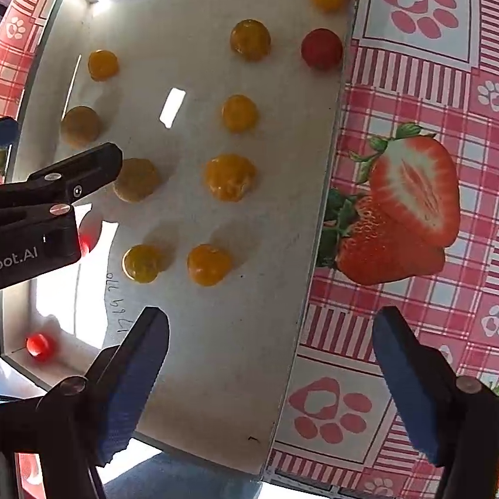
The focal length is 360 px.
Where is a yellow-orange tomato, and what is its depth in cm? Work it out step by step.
Location: (227, 174)
Endpoints: (204, 178), (255, 178)
Span in the image = 255 − 204 = 51 px
Physical span ≈ 2.8 cm
Distance = focal length × physical span ÷ span in the image = 360 × 2.8 ÷ 51 = 19.8 cm
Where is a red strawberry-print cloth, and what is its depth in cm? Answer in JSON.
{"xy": [452, 31], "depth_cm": 17.9}
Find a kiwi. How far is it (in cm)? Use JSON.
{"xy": [81, 126], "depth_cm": 21.3}
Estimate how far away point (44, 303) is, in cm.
23.9
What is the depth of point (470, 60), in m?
0.177
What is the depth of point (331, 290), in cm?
19.8
